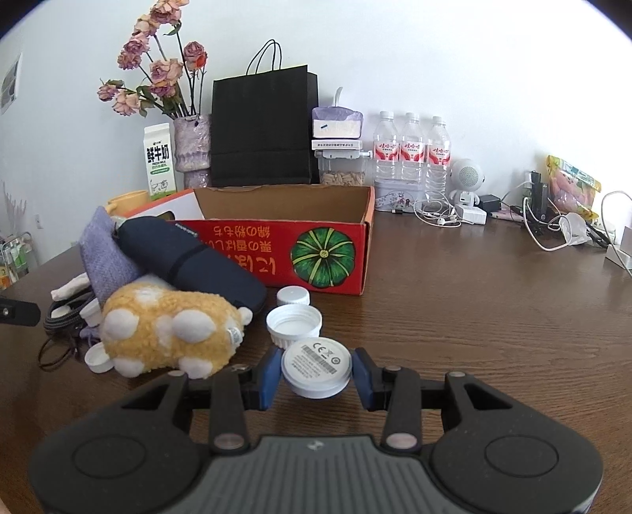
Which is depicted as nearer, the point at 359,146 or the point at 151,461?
the point at 151,461

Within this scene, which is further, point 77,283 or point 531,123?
point 531,123

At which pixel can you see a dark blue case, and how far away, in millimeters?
[190, 261], 213 millimeters

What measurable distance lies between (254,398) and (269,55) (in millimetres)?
814

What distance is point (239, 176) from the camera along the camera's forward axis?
2.146 feet

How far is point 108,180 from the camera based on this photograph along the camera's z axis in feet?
2.823

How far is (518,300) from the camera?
265mm

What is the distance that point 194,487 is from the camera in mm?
40

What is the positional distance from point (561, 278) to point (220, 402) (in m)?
0.447

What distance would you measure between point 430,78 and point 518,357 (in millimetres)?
680

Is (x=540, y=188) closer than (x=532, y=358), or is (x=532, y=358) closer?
(x=532, y=358)

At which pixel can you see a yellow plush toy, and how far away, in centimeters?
(170, 327), 16.1 centimeters

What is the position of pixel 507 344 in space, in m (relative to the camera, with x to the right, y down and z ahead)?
(0.159, 0.049, 0.204)

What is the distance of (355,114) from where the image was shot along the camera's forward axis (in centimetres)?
52.7

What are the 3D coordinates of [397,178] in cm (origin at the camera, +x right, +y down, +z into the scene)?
(18.5, -24.4, 62.5)

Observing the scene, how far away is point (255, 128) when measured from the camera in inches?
23.52

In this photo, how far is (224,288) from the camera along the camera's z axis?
0.218m

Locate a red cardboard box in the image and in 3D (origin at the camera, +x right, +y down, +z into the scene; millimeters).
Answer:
(252, 252), at (-62, -31, 276)

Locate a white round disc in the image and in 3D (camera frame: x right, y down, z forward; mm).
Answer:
(316, 366), at (0, 38, 134)

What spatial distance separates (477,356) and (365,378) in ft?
0.459

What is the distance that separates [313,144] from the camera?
0.545 meters
